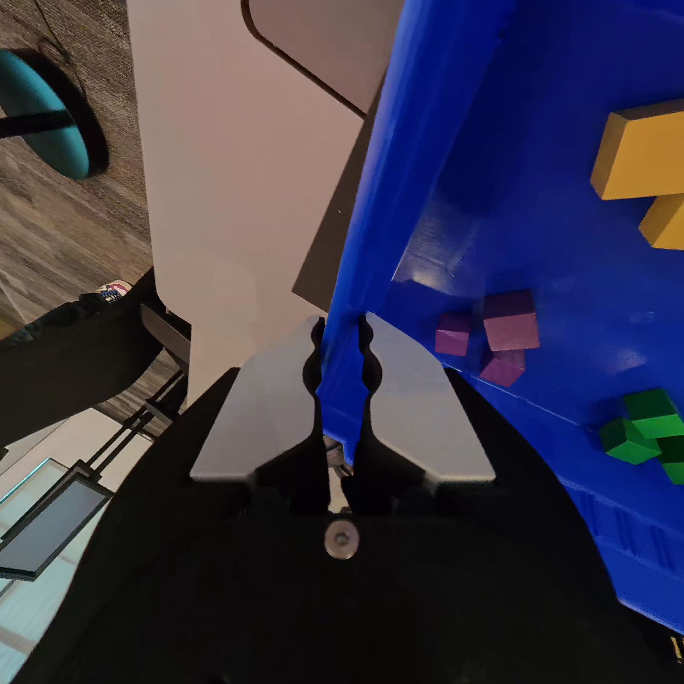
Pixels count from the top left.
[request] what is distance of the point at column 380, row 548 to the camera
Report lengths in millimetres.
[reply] About 48 mm from the camera.
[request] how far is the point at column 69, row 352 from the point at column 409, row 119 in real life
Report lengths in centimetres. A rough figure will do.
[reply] approx 80 cm
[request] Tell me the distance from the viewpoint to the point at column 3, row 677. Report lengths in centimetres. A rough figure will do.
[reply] 283 cm.
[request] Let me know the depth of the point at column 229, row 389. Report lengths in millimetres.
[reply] Estimated at 85 mm.
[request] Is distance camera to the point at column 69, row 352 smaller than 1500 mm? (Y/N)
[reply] Y
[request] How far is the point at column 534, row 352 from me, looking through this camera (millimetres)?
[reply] 191 mm, roughly.
